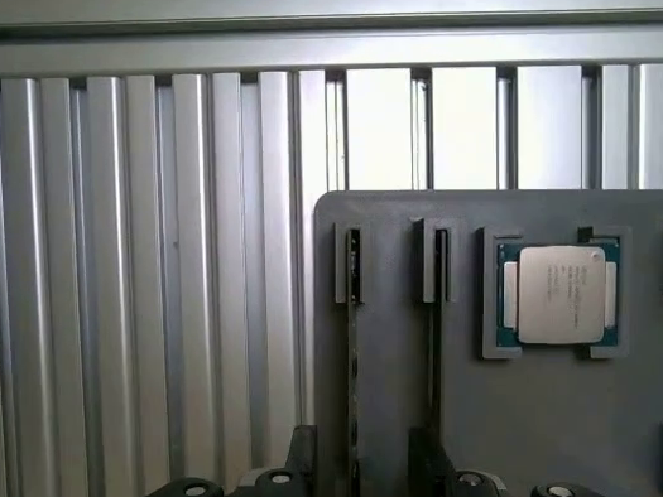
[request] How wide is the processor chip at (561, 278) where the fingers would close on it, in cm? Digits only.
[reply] 3.8
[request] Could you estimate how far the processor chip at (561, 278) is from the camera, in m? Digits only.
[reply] 0.211
